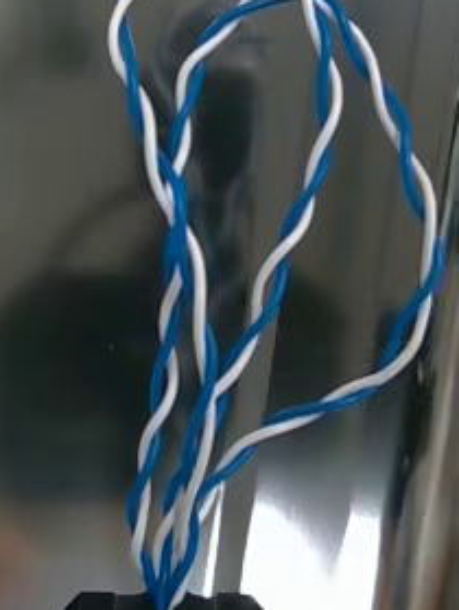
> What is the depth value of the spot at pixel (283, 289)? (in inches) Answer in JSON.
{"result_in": 5.5}
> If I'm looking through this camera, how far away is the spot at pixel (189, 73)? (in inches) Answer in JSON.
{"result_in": 5.1}
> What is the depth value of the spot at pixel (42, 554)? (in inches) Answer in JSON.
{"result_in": 5.9}
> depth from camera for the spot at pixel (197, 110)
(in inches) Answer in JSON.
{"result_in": 5.3}
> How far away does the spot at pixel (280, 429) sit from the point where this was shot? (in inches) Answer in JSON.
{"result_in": 5.7}
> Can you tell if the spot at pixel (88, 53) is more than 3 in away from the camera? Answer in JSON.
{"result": true}
